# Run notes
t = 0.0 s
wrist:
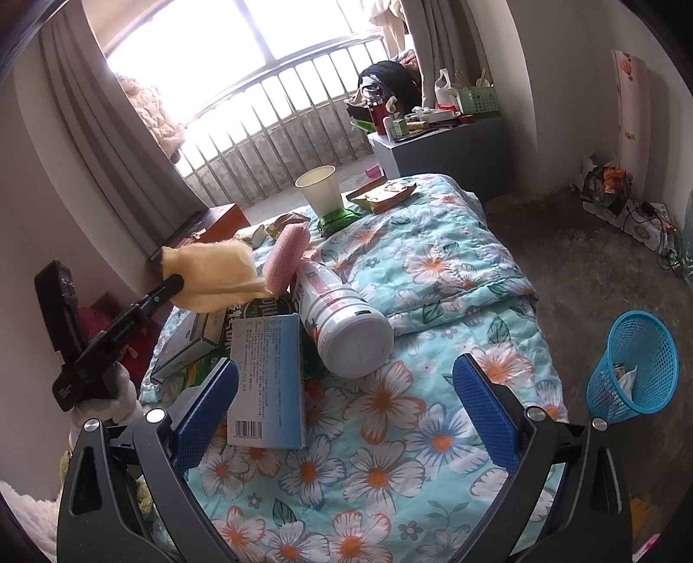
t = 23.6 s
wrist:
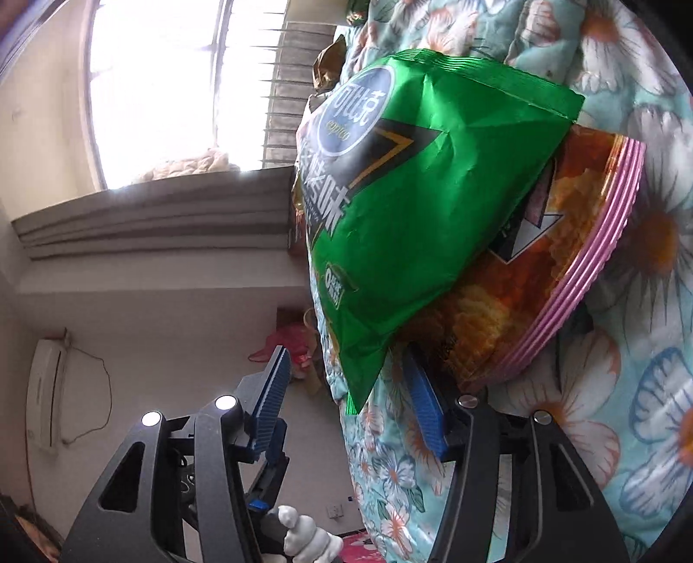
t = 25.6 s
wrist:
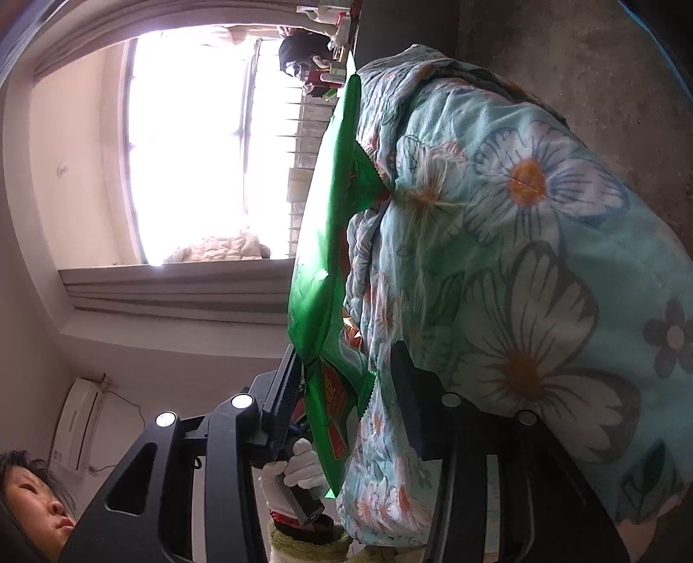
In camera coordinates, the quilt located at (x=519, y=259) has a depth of 8.4 cm.
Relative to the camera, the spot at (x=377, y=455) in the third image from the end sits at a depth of 19.1 cm.
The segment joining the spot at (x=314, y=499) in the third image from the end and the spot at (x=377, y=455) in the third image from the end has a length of 7.2 cm.
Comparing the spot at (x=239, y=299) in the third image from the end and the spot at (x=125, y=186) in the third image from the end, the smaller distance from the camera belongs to the spot at (x=239, y=299) in the third image from the end.
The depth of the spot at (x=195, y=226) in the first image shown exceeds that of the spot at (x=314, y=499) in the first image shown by 99.0 cm.
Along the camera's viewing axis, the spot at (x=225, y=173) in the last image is 225.6 cm out.
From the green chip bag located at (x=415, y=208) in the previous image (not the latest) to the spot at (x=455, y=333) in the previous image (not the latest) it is 4.7 cm.
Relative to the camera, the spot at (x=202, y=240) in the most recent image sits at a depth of 215.7 cm.
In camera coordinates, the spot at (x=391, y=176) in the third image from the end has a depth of 113.1 cm.
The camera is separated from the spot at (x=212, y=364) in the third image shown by 143.5 cm.
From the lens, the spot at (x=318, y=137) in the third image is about 208.0 cm away.
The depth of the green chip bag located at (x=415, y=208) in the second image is 8.2 cm.
